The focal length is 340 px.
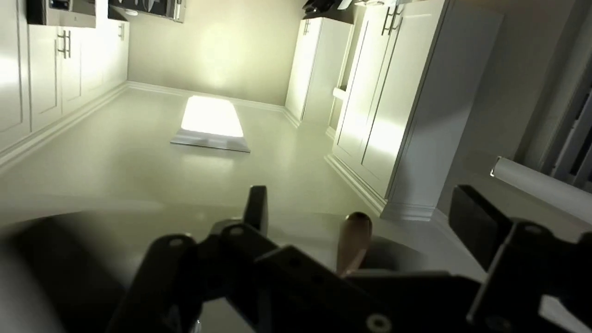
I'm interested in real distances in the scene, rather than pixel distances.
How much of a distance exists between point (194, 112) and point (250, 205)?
112.97 inches

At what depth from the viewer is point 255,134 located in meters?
2.809

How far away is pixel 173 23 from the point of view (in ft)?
11.624

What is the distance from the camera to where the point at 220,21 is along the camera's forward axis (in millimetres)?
3649

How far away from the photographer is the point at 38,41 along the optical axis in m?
1.644

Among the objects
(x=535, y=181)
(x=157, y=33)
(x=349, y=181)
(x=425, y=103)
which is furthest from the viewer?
(x=157, y=33)

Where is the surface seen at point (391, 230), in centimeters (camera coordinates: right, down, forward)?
(45.6, 30.9, 165.2)

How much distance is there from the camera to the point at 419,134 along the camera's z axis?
1.704m

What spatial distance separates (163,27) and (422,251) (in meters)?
3.356

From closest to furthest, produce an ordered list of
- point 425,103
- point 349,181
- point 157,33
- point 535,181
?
point 535,181 < point 425,103 < point 349,181 < point 157,33

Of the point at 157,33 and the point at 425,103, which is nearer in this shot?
the point at 425,103

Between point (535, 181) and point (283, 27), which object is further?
point (283, 27)

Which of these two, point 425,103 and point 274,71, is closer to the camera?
point 425,103

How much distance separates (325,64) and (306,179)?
168.2 centimetres

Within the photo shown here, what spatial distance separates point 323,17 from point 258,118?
114.2 cm

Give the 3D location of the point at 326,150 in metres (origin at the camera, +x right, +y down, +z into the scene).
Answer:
(0.238, -0.143, 2.823)

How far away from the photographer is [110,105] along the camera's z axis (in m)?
2.701

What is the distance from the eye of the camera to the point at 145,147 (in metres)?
2.024

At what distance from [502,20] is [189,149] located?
184.0 cm

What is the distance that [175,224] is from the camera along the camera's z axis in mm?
1303

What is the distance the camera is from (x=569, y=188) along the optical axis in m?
1.207

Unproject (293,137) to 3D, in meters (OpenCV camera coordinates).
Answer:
(-0.038, -0.267, 3.003)

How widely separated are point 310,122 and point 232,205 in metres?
2.080
